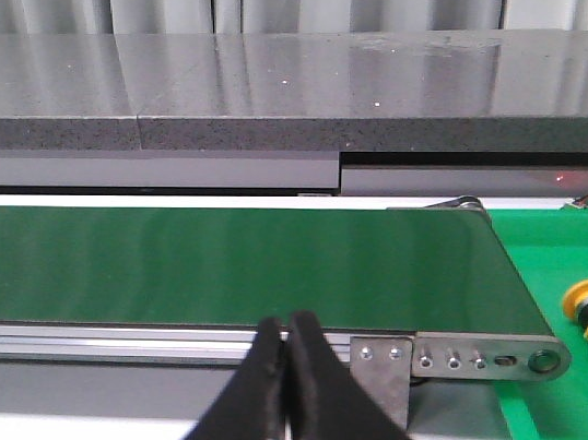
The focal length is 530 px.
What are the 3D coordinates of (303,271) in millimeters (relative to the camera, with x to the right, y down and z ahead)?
(6, 33, 347)

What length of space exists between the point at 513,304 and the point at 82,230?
0.994 feet

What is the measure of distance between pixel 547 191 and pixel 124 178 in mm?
473

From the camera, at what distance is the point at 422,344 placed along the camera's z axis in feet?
0.941

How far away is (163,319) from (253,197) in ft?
1.035

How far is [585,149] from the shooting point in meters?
0.554

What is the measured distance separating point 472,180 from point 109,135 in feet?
1.313

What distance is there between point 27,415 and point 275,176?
13.88 inches

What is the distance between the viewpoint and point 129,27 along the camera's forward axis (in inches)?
43.52

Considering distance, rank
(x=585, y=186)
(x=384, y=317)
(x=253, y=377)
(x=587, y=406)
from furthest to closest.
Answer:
(x=585, y=186), (x=587, y=406), (x=384, y=317), (x=253, y=377)

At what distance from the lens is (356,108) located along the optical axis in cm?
58.9

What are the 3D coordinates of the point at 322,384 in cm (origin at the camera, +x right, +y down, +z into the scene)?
(0.5, 2.6, 8.4)

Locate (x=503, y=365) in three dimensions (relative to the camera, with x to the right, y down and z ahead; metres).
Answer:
(0.111, 0.077, 0.288)

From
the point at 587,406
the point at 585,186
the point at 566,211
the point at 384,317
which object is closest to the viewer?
the point at 384,317

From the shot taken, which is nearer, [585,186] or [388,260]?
[388,260]

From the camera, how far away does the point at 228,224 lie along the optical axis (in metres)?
0.406

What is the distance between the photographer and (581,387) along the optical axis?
13.37 inches

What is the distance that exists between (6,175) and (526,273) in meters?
0.565

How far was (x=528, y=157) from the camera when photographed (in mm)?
575

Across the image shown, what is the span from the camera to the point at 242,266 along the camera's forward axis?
354 mm

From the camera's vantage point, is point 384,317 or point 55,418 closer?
point 384,317

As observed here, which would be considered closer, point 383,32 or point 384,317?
point 384,317

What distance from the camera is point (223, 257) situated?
14.40 inches
